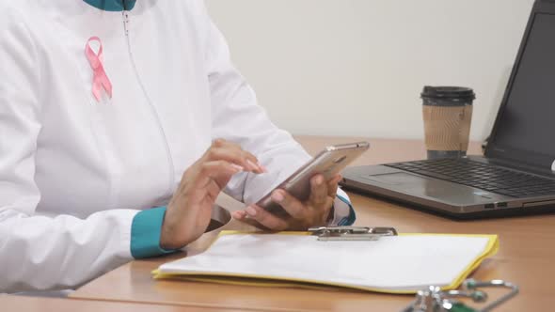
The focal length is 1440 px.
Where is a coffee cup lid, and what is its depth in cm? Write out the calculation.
Pixel: (448, 93)
Edge pixels: (420, 93), (475, 94)
Span in pixels = sqrt((475 - 420)**2 + (94 - 93)**2) = 55 px
True span ~ 7.8 cm
Distance = focal length * true span / span in pixels = 1440 * 7.8 / 55 = 204.2 cm
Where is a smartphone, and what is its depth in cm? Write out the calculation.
Pixel: (311, 169)
Edge pixels: (262, 208), (367, 142)
Span in pixels = sqrt((367 - 262)**2 + (208 - 142)**2) = 124 px
True span ~ 13.7 cm
Distance = focal length * true span / span in pixels = 1440 * 13.7 / 124 = 159.1 cm
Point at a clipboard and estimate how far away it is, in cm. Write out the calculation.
Pixel: (337, 260)
Edge pixels: (153, 272), (495, 252)
Span in pixels = sqrt((495 - 153)**2 + (272 - 252)**2) = 343 px
True span ~ 35.0 cm
Distance = focal length * true span / span in pixels = 1440 * 35.0 / 343 = 146.9 cm
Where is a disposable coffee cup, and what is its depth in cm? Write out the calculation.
Pixel: (447, 120)
Edge pixels: (446, 157), (448, 86)
Span in pixels = sqrt((448 - 446)**2 + (157 - 86)**2) = 71 px
True span ~ 10.2 cm
Distance = focal length * true span / span in pixels = 1440 * 10.2 / 71 = 206.9 cm
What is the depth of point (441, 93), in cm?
205.9
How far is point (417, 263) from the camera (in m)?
1.45
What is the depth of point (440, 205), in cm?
171.4
